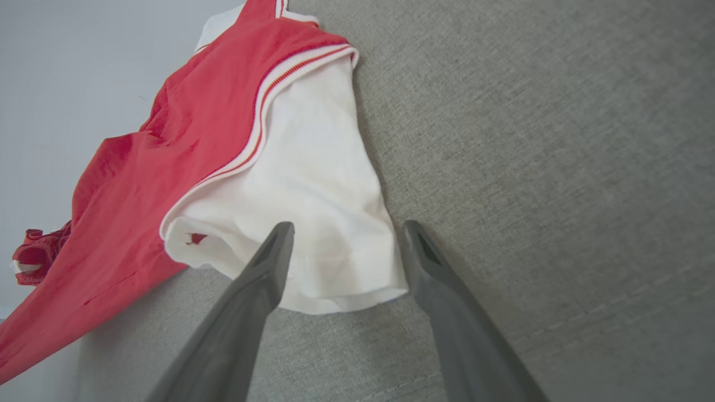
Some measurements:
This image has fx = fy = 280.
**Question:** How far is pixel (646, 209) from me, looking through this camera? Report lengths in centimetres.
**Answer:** 7.1

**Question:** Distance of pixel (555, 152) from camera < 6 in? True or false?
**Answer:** true

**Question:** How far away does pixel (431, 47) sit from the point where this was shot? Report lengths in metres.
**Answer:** 0.117

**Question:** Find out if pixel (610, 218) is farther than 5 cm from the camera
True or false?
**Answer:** true

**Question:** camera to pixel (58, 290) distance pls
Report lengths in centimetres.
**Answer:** 22.1

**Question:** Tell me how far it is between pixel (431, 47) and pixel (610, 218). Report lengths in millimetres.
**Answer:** 94

